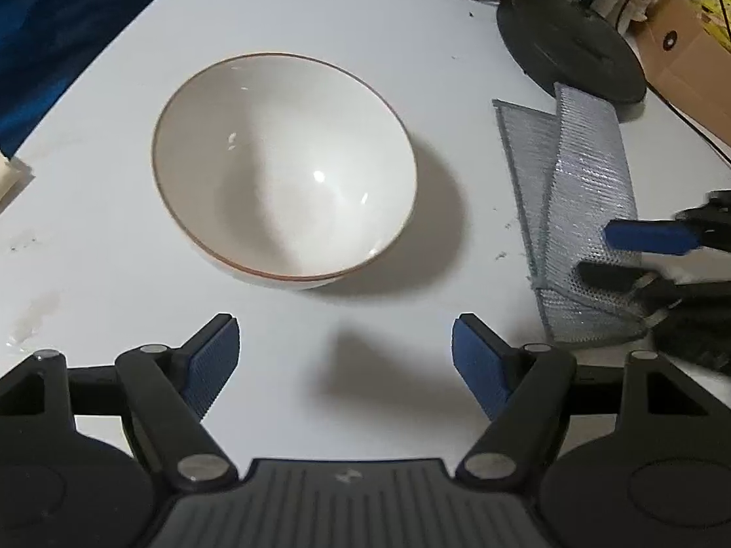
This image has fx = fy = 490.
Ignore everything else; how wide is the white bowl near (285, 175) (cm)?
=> Maybe 11.0 cm.
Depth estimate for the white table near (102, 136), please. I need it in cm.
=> It's roughly 24.9 cm from the lens.
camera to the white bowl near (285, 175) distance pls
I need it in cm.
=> About 25.0 cm.
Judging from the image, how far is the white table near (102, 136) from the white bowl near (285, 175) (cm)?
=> Approximately 10.7 cm.
